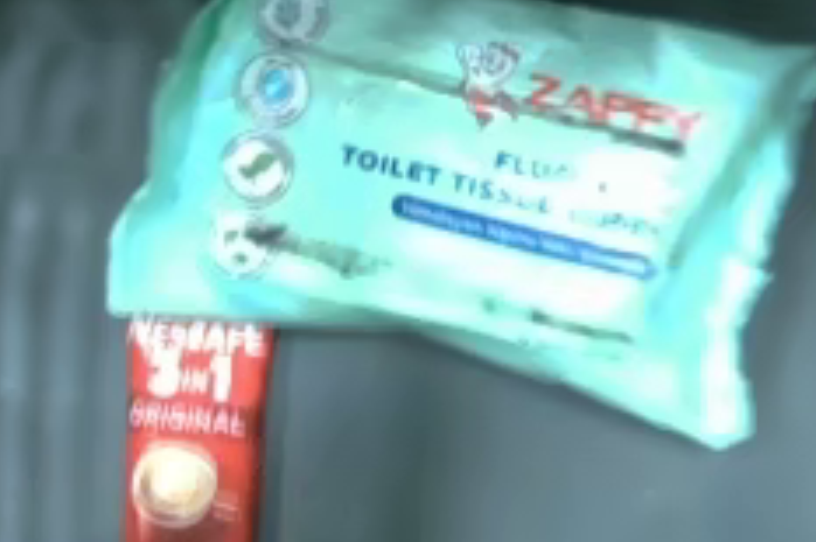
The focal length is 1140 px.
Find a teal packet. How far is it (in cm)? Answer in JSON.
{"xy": [464, 166], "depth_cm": 21.1}
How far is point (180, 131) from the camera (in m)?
0.219
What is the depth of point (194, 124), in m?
0.218
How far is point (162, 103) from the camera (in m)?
0.221
